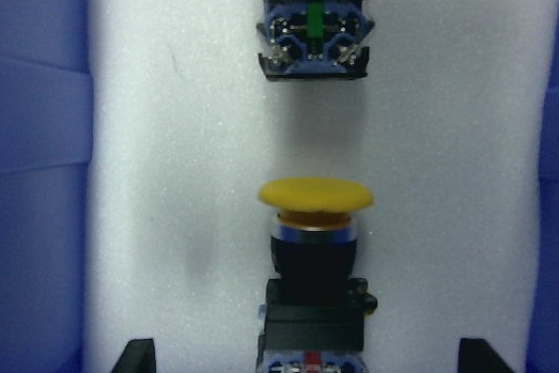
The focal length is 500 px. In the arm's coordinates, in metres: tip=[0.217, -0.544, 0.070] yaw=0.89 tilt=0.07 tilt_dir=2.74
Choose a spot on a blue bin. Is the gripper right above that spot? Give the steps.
Blue bin: pixel (10, 83)
Spot straight below the gripper: (311, 348)
Offset right in the picture ≈ -0.083 m
Offset up in the picture ≈ 0.085 m
Picture right, in the arm's axes = (cos(yaw), sin(yaw)) = (cos(0.89), sin(0.89)) = (0.629, 0.777)
Picture up, in the arm's axes = (-sin(yaw), cos(yaw)) = (-0.777, 0.629)
Move = offset right · picture right + offset up · picture up = -0.083 · (0.629, 0.777) + 0.085 · (-0.777, 0.629) = (-0.118, -0.011) m
Goal = tip + move = (0.217, -0.544) + (-0.118, -0.011) = (0.099, -0.555) m
Distance to move = √((-0.118)² + (-0.011)²) = 0.119 m
Lined up (within 0.02 m)? 0.119 ≥ 0.02, so no
